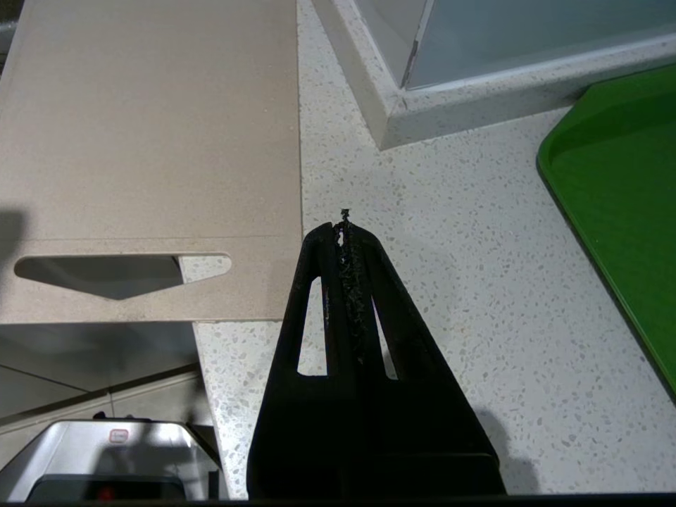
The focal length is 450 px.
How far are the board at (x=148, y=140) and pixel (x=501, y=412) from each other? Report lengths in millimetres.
Approximately 319 mm.
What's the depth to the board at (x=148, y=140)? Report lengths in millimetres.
Approximately 348 mm.
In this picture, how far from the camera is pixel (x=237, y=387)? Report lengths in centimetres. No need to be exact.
Approximately 28 cm.
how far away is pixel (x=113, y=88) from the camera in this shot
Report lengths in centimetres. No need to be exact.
Approximately 37 cm.
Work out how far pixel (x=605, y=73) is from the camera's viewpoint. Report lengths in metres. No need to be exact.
Approximately 0.38 m.
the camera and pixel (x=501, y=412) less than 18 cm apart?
No.
